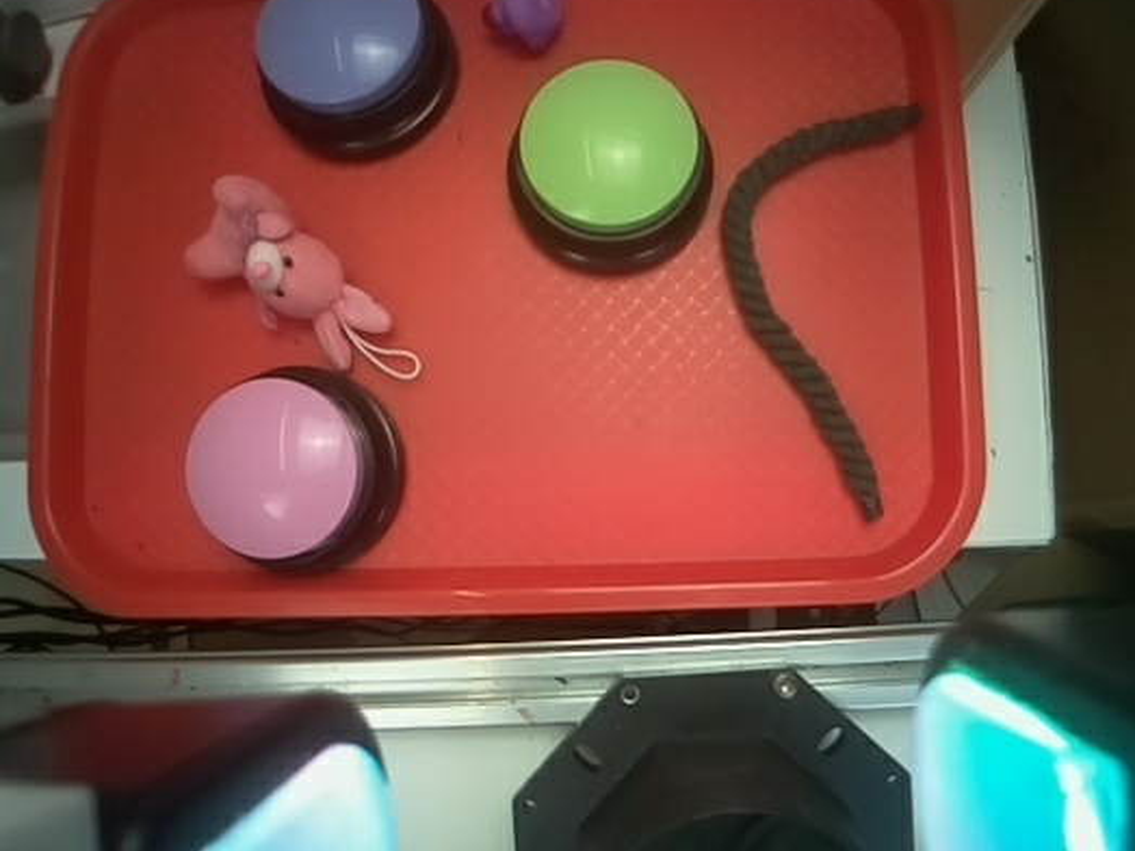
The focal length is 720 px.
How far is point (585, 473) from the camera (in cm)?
30.4
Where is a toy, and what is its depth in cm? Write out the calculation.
Pixel: (295, 276)
Opposite edges: (213, 218), (421, 370)
Size in the image = √((421 − 213)² + (370 − 218)²) = 258 px
Real size ≈ 10.1 cm
Depth = focal length × real size / size in the image = 720 × 10.1 / 258 = 28.2 cm
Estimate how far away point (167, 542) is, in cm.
29.8
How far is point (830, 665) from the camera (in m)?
0.287
